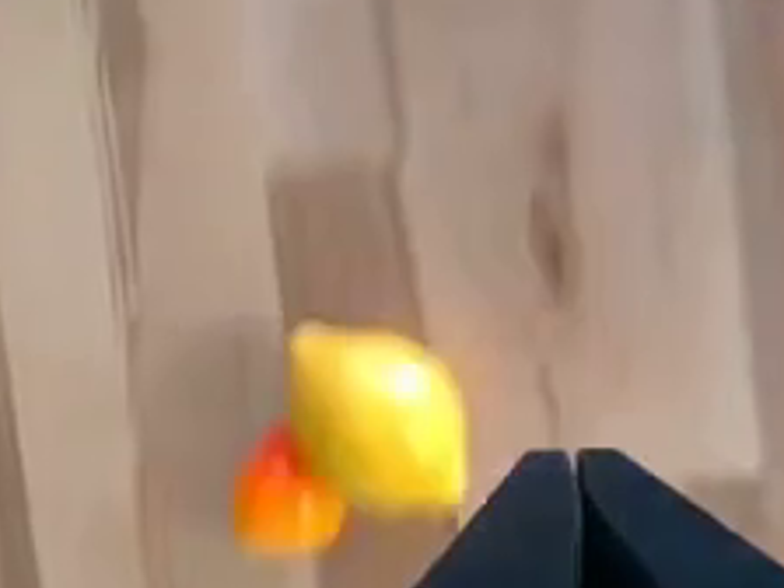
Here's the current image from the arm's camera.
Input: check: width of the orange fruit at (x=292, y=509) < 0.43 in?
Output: No.
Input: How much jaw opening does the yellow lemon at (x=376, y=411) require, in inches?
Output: 1.8 in.
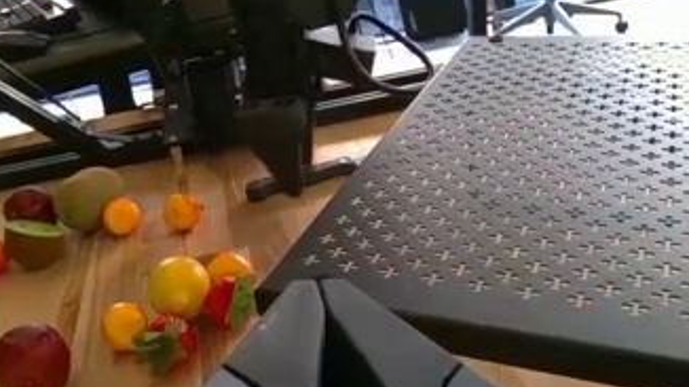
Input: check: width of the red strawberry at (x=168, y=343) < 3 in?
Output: Yes.
